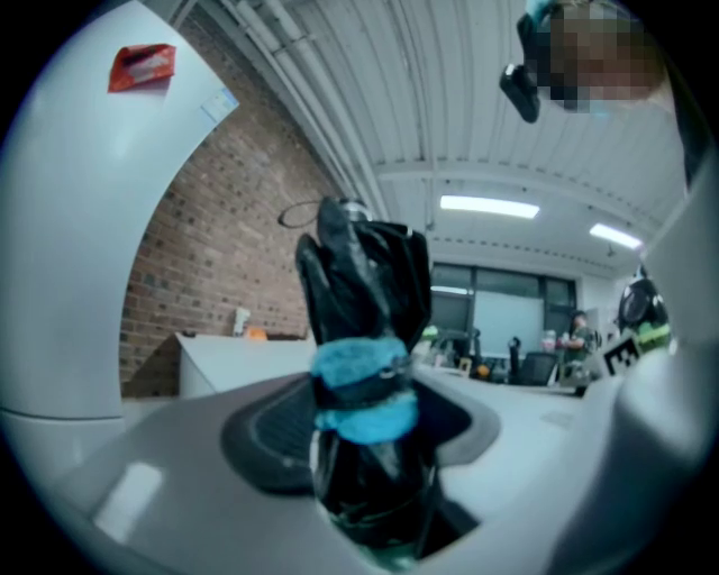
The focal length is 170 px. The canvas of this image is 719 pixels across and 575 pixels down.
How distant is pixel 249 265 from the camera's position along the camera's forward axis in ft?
3.322

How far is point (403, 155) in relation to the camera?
1.629 m

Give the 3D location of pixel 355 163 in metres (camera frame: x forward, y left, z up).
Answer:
(1.536, 0.065, 1.326)

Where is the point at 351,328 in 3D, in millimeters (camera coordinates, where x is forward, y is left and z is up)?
(79, 5, -19)

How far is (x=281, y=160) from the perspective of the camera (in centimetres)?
105.6

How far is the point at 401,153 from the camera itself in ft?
5.276

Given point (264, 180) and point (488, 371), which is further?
point (488, 371)

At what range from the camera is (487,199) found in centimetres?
147.2

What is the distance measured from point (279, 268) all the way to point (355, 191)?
1.335 metres

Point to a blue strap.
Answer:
(366, 422)

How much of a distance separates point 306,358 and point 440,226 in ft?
9.528

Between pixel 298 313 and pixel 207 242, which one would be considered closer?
pixel 207 242

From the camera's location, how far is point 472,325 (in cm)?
284.6

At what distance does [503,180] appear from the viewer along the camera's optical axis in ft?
4.208

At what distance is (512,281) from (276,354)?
4.109m

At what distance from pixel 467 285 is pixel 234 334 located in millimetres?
3744

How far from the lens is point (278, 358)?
826mm

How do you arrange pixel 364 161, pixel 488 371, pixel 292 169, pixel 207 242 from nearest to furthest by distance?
1. pixel 207 242
2. pixel 292 169
3. pixel 364 161
4. pixel 488 371
